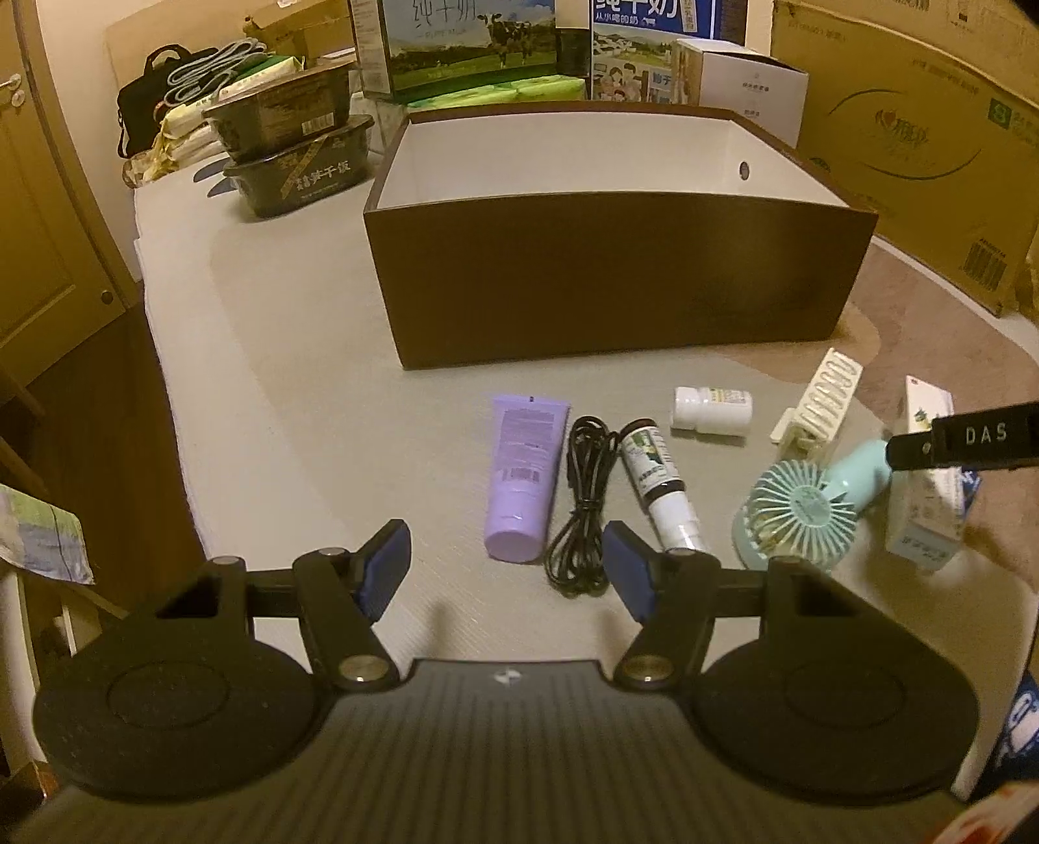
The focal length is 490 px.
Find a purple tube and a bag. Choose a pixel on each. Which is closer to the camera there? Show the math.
Purple tube: at (528, 426), depth ≈ 27.0 cm
Bag: at (142, 121), depth ≈ 90.1 cm
Compare the depths: 27.0 < 90.1
Answer: purple tube
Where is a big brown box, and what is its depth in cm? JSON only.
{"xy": [506, 221], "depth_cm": 24.8}
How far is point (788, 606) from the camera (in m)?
0.069
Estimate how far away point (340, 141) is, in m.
0.517
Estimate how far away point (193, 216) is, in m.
0.588
